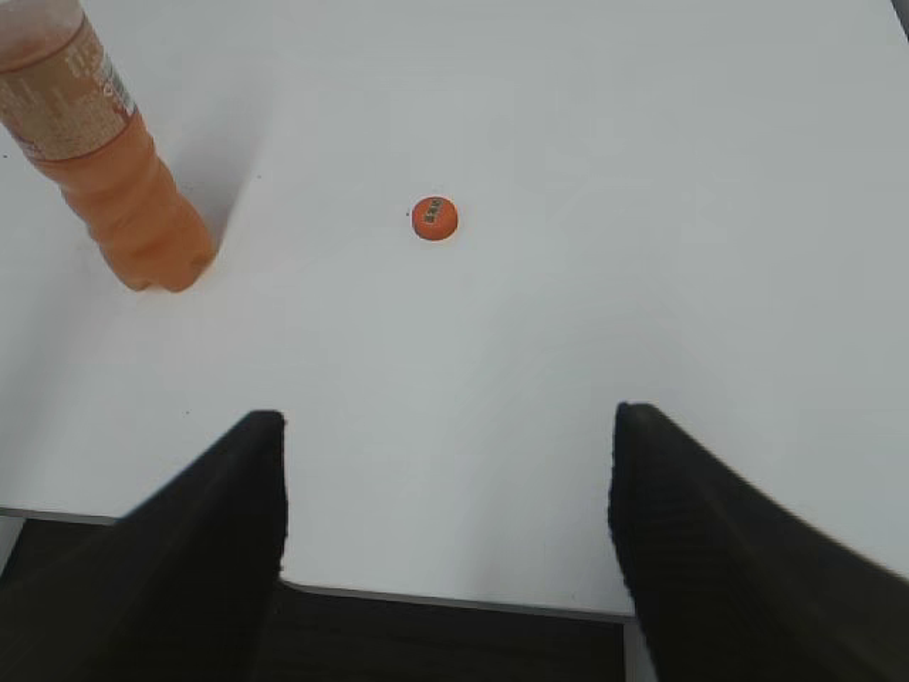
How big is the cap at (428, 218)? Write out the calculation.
Actual size ≈ 3.0 cm
Endpoints: (411, 218), (458, 218)
Size in the image = 458 − 411 = 47 px
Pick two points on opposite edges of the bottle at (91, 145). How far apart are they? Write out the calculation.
Actual size ≈ 5.6 cm
Endpoints: (42, 173), (141, 117)
Size in the image = √((141 − 42)² + (173 − 117)²) = 114 px
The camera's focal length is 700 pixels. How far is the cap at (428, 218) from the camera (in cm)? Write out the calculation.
Distance from the camera = focal length × actual size ÷ size in the image = 700 × 3.0 ÷ 47 = 44.7 cm
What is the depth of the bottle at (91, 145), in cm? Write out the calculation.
Distance from the camera = focal length × actual size ÷ size in the image = 700 × 5.6 ÷ 114 = 34.4 cm
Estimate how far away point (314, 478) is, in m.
0.367
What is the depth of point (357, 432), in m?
0.380
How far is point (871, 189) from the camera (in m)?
0.452
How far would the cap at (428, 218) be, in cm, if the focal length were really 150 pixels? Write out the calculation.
Distance from the camera = focal length × actual size ÷ size in the image = 150 × 3.0 ÷ 47 = 9.6 cm
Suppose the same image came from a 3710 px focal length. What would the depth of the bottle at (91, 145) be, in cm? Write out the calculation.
Distance from the camera = focal length × actual size ÷ size in the image = 3710 × 5.6 ÷ 114 = 182.2 cm
